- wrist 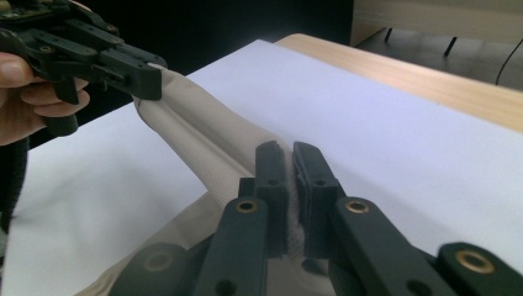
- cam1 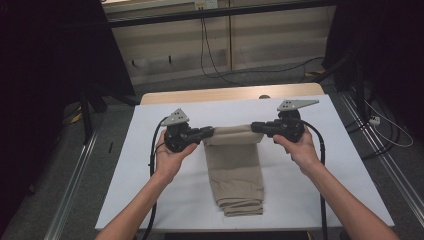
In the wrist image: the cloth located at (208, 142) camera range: 15.5 centimetres
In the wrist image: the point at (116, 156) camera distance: 38.6 centimetres
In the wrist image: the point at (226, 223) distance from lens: 6.2 centimetres
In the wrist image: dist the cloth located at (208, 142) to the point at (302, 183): 8.3 centimetres
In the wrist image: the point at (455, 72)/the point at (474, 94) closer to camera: The point at (474, 94)
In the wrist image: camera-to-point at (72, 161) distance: 40.4 centimetres
